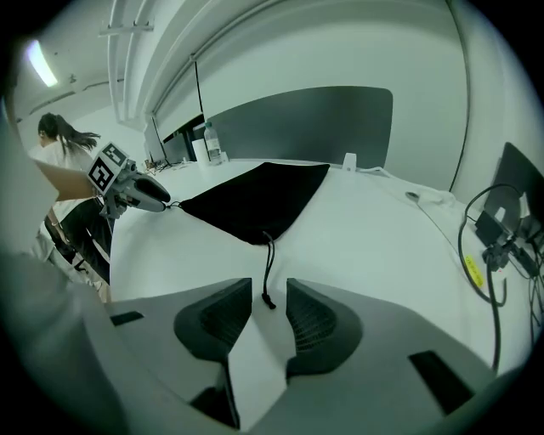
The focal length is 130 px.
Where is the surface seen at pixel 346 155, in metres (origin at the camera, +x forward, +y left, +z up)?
(0.342, -0.229, 0.191)

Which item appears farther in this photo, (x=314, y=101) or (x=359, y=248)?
(x=314, y=101)

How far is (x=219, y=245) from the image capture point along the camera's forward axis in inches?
6.66

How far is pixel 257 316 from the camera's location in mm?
96

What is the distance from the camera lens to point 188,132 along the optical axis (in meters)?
1.298

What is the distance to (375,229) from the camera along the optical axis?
0.525 ft

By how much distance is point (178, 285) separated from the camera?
121 mm

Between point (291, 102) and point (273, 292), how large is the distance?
19.79 inches

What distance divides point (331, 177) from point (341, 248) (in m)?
0.237

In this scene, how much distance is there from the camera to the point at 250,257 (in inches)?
5.86

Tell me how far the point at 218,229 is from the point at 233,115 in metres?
0.555

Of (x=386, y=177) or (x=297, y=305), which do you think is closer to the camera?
(x=297, y=305)

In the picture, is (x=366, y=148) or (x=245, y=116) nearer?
(x=366, y=148)

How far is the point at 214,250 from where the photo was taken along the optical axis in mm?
164

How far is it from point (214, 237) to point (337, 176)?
33.9 cm

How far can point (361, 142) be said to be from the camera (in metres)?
0.298

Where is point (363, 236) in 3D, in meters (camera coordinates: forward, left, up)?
(0.154, -0.125, -0.027)
